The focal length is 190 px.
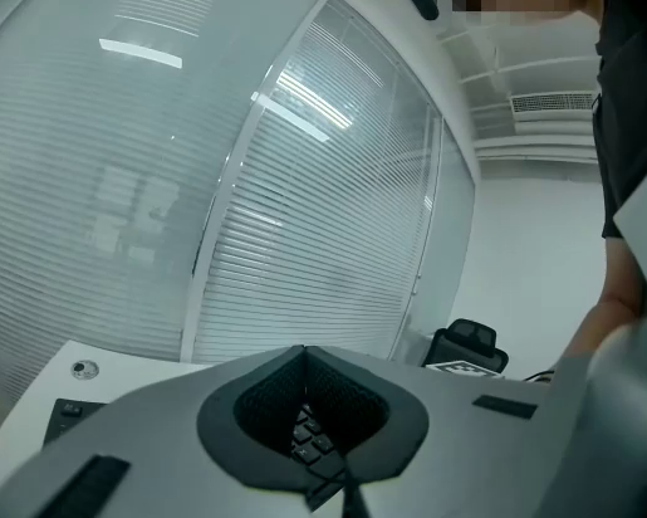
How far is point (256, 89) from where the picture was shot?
15.46 inches

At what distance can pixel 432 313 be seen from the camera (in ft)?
4.362

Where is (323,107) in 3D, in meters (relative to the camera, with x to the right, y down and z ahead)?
(0.011, -0.502, 0.530)

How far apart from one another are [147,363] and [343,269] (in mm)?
649

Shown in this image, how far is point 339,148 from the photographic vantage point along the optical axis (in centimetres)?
59.3

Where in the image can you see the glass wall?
(137, 54)

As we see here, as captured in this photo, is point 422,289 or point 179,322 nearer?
point 179,322

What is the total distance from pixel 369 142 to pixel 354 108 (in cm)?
14.3

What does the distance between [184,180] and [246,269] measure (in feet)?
0.888

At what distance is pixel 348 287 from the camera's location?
71.7 centimetres

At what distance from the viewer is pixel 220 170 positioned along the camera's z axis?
0.389 m

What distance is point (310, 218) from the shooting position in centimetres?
56.9

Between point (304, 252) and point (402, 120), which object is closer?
point (304, 252)

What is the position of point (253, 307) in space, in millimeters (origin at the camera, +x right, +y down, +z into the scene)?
(-196, 138, 501)

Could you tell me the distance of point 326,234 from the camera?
2.012 feet

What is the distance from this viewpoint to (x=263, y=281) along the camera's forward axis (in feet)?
1.667

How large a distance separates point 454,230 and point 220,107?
5.297ft
